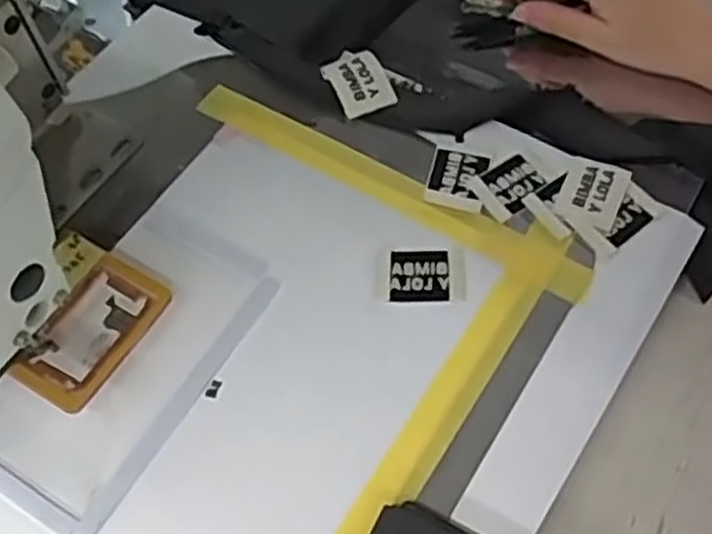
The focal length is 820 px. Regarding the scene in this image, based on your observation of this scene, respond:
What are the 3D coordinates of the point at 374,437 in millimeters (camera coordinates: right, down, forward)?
(10, 87, 415)

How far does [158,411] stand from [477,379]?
167 mm

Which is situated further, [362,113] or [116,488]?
[362,113]

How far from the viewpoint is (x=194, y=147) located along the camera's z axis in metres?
0.502

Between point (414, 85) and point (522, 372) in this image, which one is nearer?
point (522, 372)

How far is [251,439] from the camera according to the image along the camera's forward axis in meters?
0.414

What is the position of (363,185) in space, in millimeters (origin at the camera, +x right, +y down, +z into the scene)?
(5, -49, 491)

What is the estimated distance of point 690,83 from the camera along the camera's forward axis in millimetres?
517

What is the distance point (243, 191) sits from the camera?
48.7 cm

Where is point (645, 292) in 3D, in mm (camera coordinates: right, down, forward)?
(161, 14, 452)

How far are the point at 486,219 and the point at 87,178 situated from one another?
0.750 ft

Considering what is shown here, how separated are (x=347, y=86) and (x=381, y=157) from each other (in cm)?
5.4

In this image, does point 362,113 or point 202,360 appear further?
point 362,113

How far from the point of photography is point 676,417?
16.88 inches

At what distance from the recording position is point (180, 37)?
21.55 inches

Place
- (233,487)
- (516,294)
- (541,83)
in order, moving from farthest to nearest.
(541,83) > (516,294) > (233,487)

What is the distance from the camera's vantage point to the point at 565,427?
0.422 m

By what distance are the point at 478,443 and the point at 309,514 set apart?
9.2 centimetres

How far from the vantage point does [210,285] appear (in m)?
0.460

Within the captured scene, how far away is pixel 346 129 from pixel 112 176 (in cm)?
14.4

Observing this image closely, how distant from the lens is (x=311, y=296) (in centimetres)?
45.1

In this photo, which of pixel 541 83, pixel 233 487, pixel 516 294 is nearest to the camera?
pixel 233 487

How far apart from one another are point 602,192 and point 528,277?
7.3 cm
